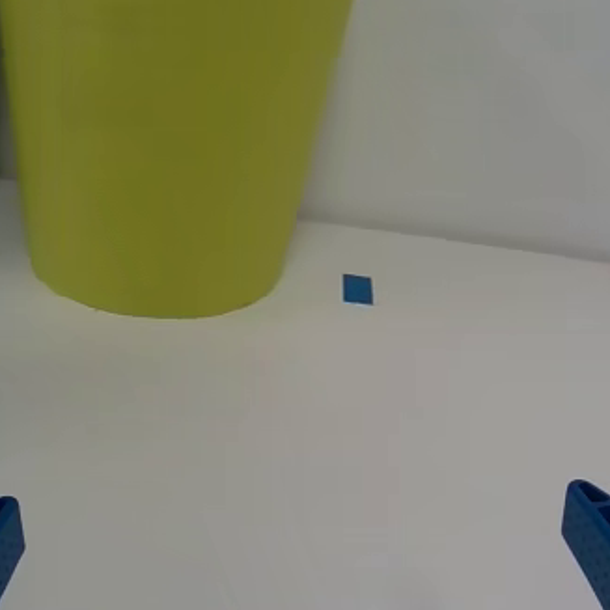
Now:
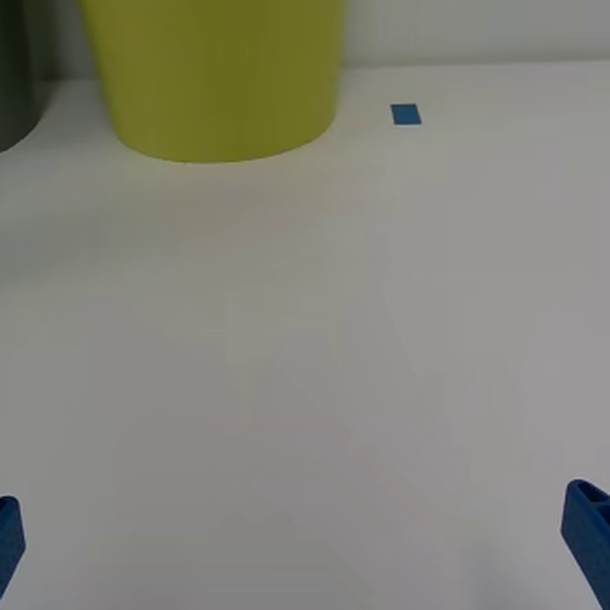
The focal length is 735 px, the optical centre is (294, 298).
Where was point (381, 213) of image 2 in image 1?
[312, 417]
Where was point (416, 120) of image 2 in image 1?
[368, 299]
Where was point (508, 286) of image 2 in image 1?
[446, 549]
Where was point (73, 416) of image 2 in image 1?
out of view
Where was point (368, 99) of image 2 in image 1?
[322, 262]
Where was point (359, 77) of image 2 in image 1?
[316, 233]
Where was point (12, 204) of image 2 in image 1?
out of view
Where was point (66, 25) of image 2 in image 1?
[8, 122]
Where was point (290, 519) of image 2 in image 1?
out of view
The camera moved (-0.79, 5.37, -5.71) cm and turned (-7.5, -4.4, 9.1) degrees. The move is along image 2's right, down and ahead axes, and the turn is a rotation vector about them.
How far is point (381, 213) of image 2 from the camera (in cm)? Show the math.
Same point in image 1: (312, 417)
Lens distortion: small
With the camera's turn undone = (312, 417) rotated by (7.5, 4.4, -9.1) degrees = (379, 312)
Disparity in y = 312 - 213 = 99 px
Pixels from centre = 312 - 298 = 14 px
Depth = (focal length · move down - pixels from centre · move ahead) / disparity = (735 · 5.37 - 14 · (-5.71)) / 99 = (3946.95 - (-79.94)) / 99 = 4026.89 / 99 = 40.7 cm
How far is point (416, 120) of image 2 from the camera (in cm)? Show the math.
Same point in image 1: (368, 299)
Lens distortion: small
With the camera's turn undone = (368, 299) rotated by (7.5, 4.4, -9.1) degrees = (418, 186)
Disparity in y = 186 - 120 = 66 px
Pixels from centre = 186 - 298 = -112 px
Depth = (focal length · move down - pixels from centre · move ahead) / disparity = (735 · 5.37 - (-112) · (-5.71)) / 66 = (3946.95 - 639.52) / 66 = 3307.43 / 66 = 50.1 cm
